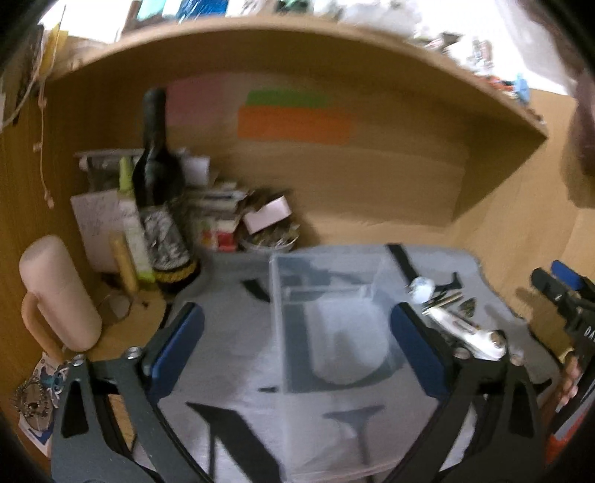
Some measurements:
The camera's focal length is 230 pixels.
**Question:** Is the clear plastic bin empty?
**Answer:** Yes, the clear plastic bin is empty.

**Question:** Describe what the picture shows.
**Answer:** A gripper's open jaws reach over a desk covered with a grey patterned cloth, with an empty clear plastic bin in the middle, a dark bottle and a pale mug to the left, assorted small items around them, and a curved wooden shelf above.

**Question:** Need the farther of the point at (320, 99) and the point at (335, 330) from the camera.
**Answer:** the point at (320, 99)

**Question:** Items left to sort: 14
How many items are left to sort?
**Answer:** 14 items

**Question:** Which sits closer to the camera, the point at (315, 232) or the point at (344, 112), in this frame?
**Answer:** the point at (344, 112)

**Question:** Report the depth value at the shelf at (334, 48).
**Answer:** 17.3cm

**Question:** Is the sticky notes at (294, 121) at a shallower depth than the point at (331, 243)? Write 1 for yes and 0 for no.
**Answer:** 1

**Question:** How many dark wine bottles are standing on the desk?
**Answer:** There is one dark wine bottle.

